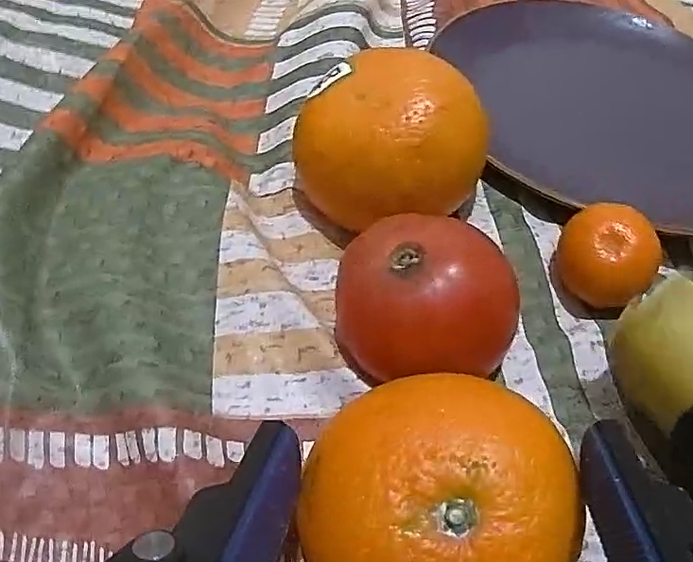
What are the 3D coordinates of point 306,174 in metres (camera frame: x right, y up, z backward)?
(-0.014, 0.035, -0.190)

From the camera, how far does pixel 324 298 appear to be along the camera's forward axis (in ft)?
0.593

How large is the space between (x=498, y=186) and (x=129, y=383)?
0.149 m

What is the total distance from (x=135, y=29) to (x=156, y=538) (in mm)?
235

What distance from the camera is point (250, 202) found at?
211 mm

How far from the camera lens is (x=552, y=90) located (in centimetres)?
25.7

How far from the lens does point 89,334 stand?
0.162 metres

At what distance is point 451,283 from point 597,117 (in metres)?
0.158

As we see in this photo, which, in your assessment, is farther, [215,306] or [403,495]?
[215,306]

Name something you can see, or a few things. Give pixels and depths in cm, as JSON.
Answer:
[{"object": "small mandarin", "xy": [610, 255], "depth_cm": 16.6}, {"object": "red tomato", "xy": [430, 296], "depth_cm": 14.0}, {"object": "striped patchwork cloth", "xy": [66, 206], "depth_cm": 19.0}]

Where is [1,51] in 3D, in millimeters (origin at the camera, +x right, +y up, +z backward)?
(-182, 115, -243)

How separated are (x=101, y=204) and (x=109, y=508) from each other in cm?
10.3

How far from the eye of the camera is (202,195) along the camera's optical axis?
0.199 m

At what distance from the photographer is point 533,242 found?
0.649ft

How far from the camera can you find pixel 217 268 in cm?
18.0

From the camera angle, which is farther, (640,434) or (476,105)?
(476,105)

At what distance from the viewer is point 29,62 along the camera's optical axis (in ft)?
0.823

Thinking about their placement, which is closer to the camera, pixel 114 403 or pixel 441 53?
pixel 114 403
